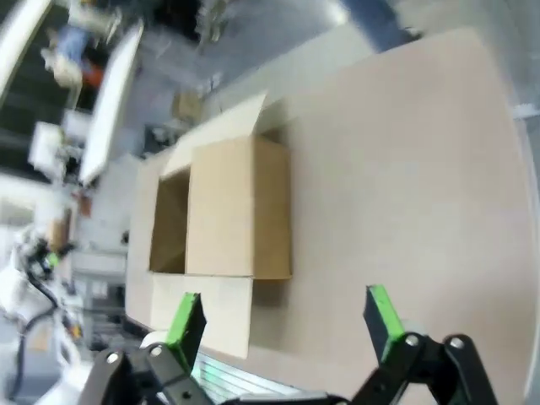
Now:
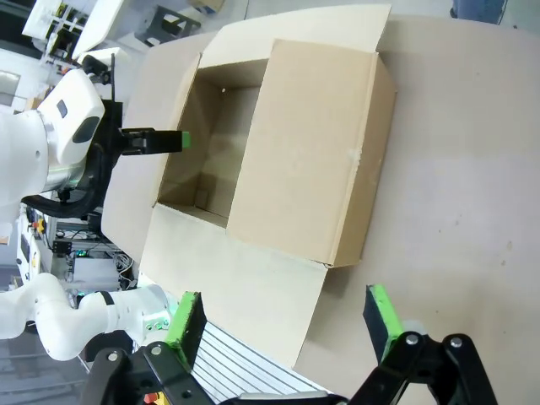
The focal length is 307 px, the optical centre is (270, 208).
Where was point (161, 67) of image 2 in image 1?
[149, 177]
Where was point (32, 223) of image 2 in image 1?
[69, 329]
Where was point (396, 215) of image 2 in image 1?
[306, 236]
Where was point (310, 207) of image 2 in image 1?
[230, 241]
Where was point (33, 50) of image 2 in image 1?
[43, 176]
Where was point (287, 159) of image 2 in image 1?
[212, 216]
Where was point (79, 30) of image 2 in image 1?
[80, 154]
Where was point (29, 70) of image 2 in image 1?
[43, 194]
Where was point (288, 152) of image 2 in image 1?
[213, 212]
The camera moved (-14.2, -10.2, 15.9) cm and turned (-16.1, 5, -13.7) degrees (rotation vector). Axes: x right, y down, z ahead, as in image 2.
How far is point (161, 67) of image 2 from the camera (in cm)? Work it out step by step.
Match in image 1: (149, 177)
Lens distortion: too large to triangulate
Estimated depth ≈ 74.3 cm
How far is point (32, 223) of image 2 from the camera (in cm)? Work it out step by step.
Match in image 1: (69, 329)
Lens distortion: too large to triangulate
Estimated depth ≈ 171.0 cm
